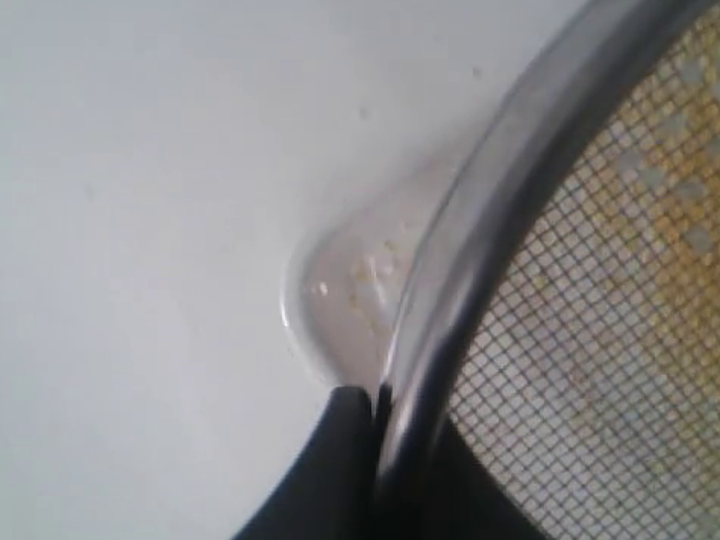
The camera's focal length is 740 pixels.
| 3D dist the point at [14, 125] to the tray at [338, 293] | 0.11 meters |
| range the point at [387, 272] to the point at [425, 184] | 0.03 meters |
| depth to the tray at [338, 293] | 0.23 meters |
